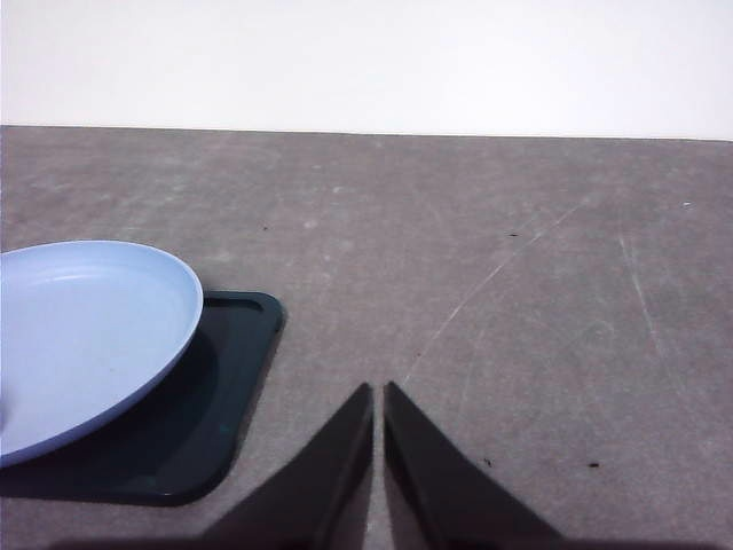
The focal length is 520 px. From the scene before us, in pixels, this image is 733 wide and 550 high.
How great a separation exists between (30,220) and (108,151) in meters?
0.183

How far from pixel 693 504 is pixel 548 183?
0.381 m

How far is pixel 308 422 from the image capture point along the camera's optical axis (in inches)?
11.06

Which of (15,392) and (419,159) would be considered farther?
(419,159)

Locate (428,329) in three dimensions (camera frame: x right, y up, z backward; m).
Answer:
(0.035, -0.038, -0.349)

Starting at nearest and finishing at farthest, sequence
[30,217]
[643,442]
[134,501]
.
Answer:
[134,501] → [643,442] → [30,217]

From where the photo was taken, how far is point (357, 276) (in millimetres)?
403

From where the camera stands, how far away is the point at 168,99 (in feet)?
2.249

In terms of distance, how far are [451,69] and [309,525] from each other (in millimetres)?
652

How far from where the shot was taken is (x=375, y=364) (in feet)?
1.046

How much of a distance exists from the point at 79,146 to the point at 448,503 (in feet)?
2.339

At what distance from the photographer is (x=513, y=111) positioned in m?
0.668

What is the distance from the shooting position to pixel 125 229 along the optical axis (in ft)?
1.521

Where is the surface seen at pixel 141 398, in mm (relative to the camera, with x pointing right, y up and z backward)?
(-119, -63, -264)

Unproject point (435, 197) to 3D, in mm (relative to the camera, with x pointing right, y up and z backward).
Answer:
(61, 78, -528)

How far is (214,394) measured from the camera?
0.291m

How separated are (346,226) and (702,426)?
1.010 feet

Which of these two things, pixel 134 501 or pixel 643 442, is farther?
pixel 643 442

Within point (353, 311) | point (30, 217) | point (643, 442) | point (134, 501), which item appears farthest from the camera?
point (30, 217)

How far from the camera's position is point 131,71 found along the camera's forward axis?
0.669 meters

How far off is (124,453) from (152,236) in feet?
0.789

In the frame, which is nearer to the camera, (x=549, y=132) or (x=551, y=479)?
(x=551, y=479)

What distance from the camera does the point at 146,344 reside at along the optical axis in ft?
1.041
